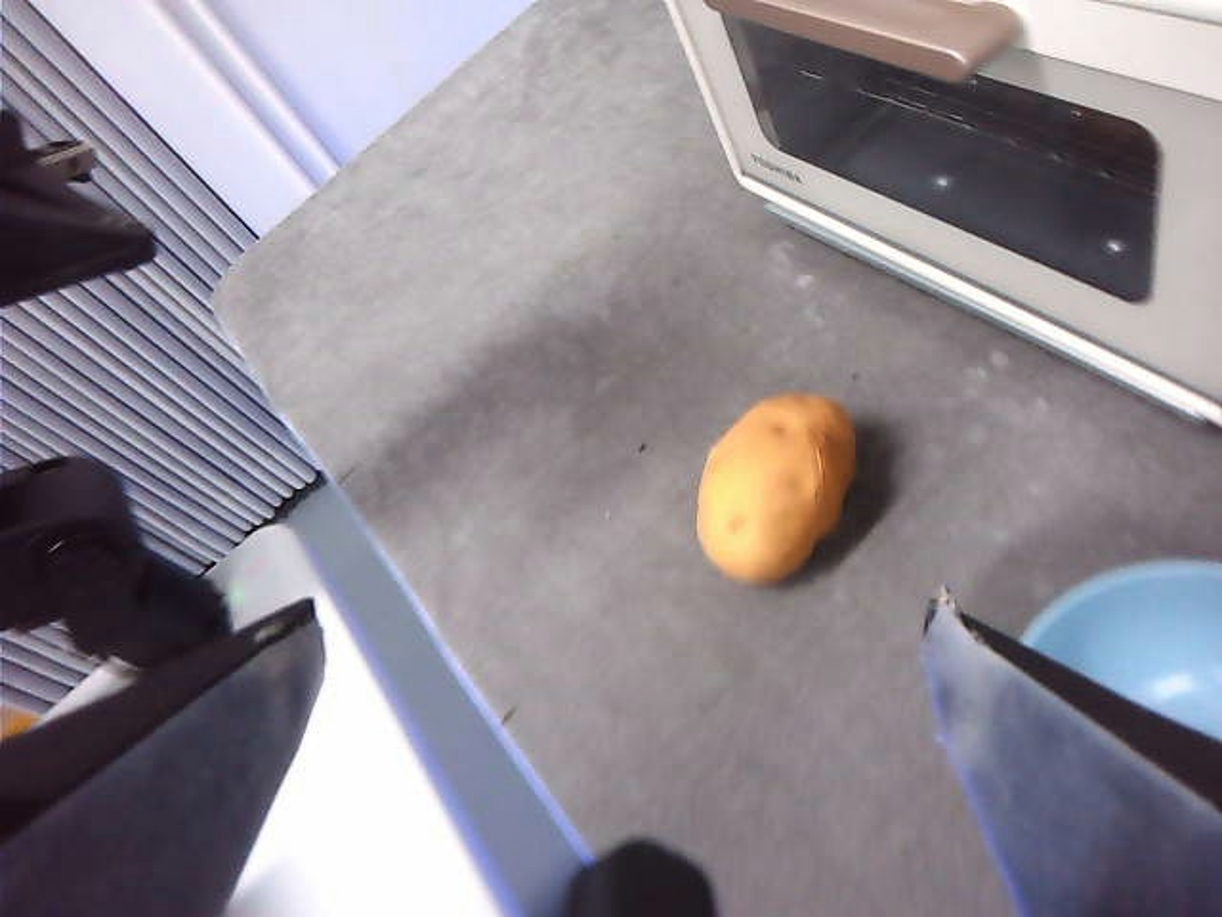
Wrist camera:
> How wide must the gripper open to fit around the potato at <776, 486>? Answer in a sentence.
It measures about 2.6 inches.
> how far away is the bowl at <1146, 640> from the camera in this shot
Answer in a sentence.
The depth is 12.5 inches.
